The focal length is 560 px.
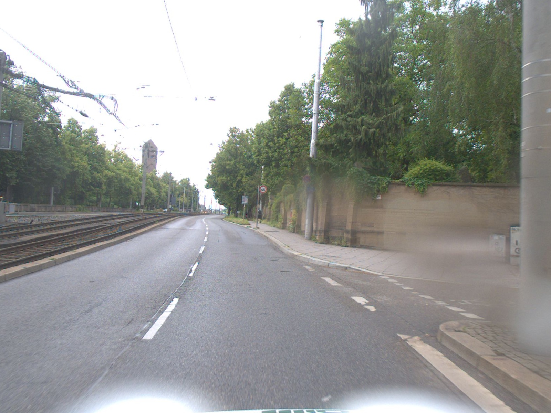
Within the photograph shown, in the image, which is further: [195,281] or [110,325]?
[195,281]

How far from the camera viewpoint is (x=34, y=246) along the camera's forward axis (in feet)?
62.9

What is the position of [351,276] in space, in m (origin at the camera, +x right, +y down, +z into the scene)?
(1.85, 1.62, 13.44)

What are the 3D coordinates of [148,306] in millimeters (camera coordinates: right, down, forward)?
(-1934, 1464, 8509)

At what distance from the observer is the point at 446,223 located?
22547 millimetres

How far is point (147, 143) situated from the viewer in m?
60.8

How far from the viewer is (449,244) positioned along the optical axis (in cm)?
2242

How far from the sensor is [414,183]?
23.1 metres

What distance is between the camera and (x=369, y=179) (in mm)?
23438

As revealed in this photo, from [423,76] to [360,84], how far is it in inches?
120

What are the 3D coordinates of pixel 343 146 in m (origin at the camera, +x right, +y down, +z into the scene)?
(3.21, -2.71, 26.07)

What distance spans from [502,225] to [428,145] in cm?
1032

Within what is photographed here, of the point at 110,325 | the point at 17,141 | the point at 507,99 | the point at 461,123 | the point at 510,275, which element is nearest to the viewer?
the point at 110,325

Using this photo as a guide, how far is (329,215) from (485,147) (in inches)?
541

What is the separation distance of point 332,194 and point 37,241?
1252 centimetres

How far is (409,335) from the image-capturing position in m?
7.00

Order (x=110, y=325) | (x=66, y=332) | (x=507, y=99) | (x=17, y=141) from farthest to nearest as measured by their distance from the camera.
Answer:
(x=17, y=141), (x=507, y=99), (x=110, y=325), (x=66, y=332)

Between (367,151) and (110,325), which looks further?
(367,151)

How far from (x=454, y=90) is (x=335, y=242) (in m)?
7.91

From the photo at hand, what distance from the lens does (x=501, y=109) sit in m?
20.1

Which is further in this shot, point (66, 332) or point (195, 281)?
point (195, 281)

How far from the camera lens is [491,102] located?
21405mm

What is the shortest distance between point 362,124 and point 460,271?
1013 centimetres
